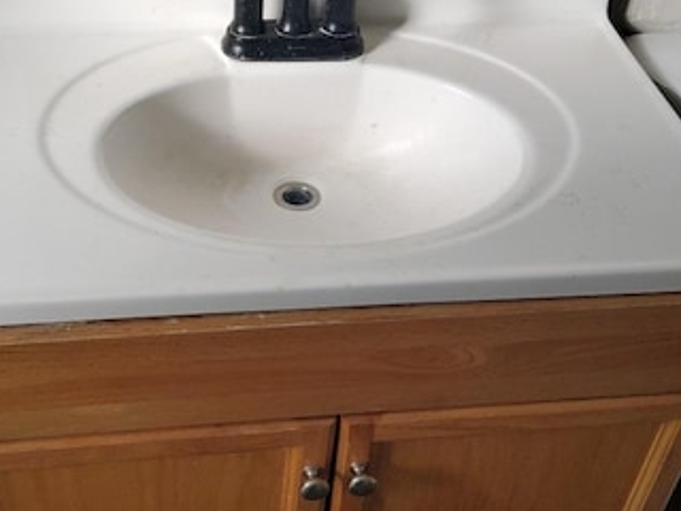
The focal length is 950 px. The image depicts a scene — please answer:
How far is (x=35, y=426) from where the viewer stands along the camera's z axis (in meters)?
0.78

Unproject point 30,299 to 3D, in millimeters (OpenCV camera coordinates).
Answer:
(-229, 32, 688)

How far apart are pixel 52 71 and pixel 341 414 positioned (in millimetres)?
441

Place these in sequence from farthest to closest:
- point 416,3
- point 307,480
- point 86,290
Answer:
point 416,3
point 307,480
point 86,290

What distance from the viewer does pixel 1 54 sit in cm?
94

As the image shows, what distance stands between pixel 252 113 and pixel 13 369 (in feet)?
1.28

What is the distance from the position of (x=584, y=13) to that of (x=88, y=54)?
553 millimetres

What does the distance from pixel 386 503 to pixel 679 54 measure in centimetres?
60

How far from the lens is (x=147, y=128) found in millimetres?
928

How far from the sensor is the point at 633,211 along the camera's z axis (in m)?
0.83

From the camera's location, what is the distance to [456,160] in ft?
3.18

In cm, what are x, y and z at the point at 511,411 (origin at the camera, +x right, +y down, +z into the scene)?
(15, 14, 88)

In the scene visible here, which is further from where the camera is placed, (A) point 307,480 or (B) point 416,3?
(B) point 416,3

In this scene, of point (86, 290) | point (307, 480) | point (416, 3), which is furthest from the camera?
point (416, 3)

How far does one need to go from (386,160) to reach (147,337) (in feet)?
1.25

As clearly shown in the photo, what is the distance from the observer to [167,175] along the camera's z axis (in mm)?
931

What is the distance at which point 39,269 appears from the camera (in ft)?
2.32

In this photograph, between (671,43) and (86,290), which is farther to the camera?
(671,43)

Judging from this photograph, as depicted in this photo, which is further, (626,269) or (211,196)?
(211,196)

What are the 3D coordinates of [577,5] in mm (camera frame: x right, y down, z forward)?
(264, -280, 1087)

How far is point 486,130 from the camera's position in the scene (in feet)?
3.15

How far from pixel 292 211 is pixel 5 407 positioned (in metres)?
0.34

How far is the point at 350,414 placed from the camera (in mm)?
847
